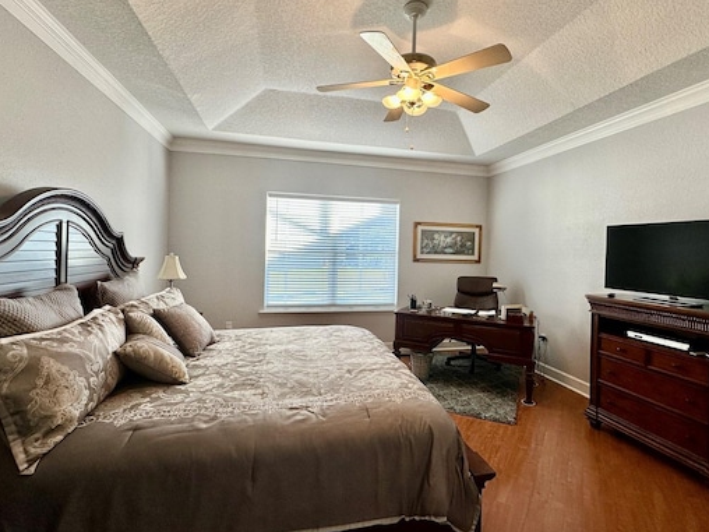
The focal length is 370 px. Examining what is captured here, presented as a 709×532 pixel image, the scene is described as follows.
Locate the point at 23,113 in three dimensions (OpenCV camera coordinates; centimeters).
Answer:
(-167, -78, 193)

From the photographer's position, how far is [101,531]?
4.19ft

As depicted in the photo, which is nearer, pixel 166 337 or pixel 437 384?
pixel 166 337

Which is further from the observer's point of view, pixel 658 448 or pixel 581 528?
pixel 658 448

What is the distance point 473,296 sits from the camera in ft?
14.6

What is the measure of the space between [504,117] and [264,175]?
2.80m

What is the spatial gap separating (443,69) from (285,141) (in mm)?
2644

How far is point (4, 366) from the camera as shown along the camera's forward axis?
4.30 feet

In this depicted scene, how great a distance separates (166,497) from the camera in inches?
51.7

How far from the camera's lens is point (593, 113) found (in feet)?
10.2

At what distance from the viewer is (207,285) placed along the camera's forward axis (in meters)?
4.54

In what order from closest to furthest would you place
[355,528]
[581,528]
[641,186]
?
[355,528]
[581,528]
[641,186]

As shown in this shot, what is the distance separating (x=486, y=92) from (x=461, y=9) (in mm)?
1314

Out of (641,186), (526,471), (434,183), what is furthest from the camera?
(434,183)

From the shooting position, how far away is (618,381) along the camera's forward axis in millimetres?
2799

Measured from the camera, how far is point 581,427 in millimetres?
3010

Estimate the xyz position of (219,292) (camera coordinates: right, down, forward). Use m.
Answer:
(-1.59, 0.30, 4.56)

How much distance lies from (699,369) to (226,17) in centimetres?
364

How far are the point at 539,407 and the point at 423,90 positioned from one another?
115 inches

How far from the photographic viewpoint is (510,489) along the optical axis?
227cm

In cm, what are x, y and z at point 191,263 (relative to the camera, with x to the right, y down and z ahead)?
(-189, -5, 449)

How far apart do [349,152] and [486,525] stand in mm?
3907

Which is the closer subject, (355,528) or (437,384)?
(355,528)
